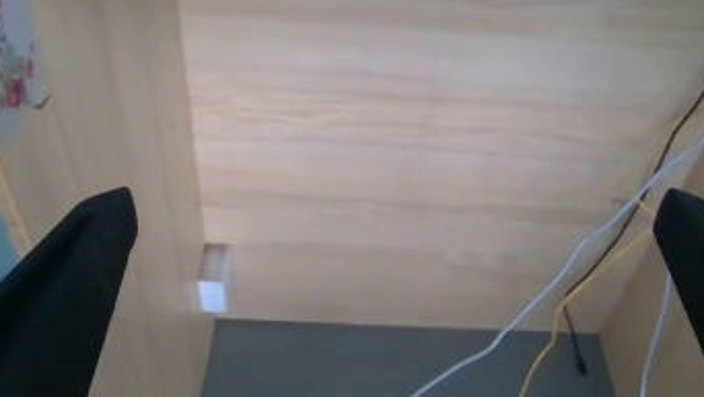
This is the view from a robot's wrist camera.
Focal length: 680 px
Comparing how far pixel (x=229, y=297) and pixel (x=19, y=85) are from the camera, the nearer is pixel (x=19, y=85).
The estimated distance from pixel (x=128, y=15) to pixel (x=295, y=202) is 49 centimetres.
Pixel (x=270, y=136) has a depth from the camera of 101 centimetres.
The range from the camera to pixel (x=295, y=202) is 110 centimetres.
